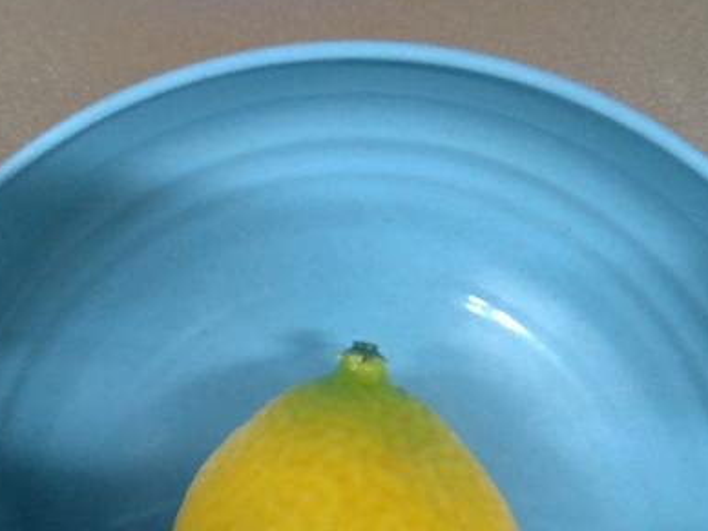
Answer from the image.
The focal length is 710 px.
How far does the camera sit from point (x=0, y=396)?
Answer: Approx. 5.2 inches
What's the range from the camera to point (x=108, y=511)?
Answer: Approx. 5.6 inches
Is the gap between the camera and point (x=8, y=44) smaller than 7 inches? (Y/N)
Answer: Y
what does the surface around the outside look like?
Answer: it's a plain brownish surface with a slightly speckled look.
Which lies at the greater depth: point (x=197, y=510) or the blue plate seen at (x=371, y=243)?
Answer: The blue plate seen at (x=371, y=243)
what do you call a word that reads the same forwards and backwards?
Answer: it's called a palindrome, like "level".
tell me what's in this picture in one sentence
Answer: a yellow lemon with a greenish stem end sits in a shiny blue bowl on a brown surface.
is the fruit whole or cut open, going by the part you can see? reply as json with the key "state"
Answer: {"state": "whole"}
